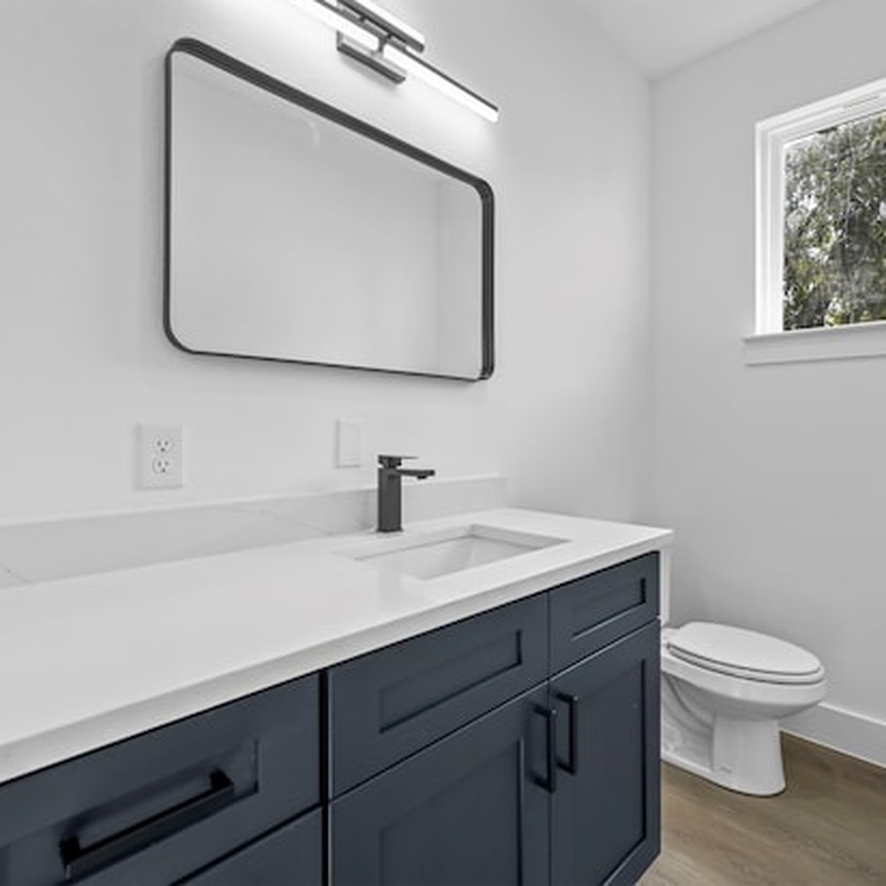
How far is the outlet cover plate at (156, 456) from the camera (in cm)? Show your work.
Opposite edges: (159, 424), (159, 489)
True span ≈ 11.9 cm
Span in pixels = 489 - 424 = 65 px
Focal length ≈ 610 px
Distance = focal length × true span / span in pixels = 610 × 11.9 / 65 = 111.7 cm
